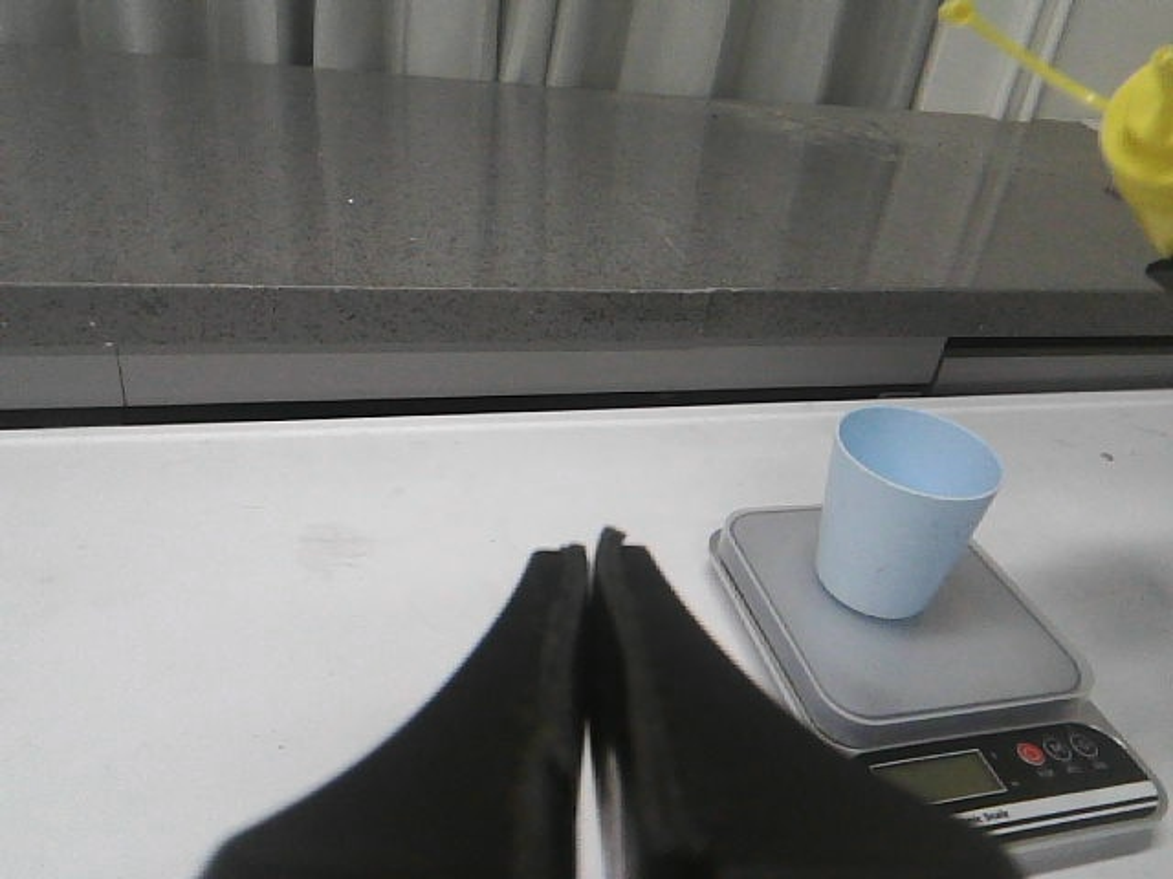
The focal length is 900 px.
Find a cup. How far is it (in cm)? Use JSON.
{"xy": [889, 520], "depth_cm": 39.9}
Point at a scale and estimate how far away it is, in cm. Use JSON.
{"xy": [959, 700], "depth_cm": 40.1}
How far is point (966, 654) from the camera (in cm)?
42.4
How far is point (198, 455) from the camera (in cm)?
54.9
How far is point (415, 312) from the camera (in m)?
0.568
